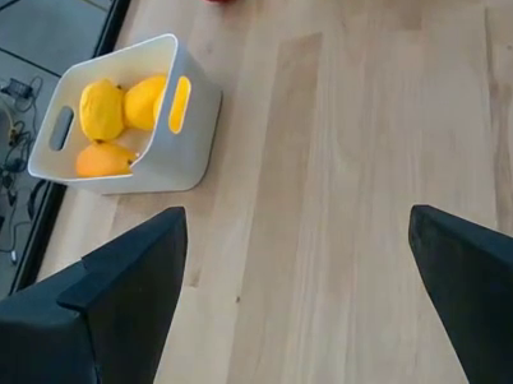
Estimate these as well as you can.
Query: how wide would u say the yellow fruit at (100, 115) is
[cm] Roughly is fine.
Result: Maybe 4 centimetres.
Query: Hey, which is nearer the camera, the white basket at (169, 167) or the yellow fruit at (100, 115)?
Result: Going with the white basket.
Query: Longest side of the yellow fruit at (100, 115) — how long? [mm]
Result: 66 millimetres end to end.
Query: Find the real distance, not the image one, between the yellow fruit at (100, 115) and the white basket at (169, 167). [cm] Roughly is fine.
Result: Best guess: 12 centimetres.
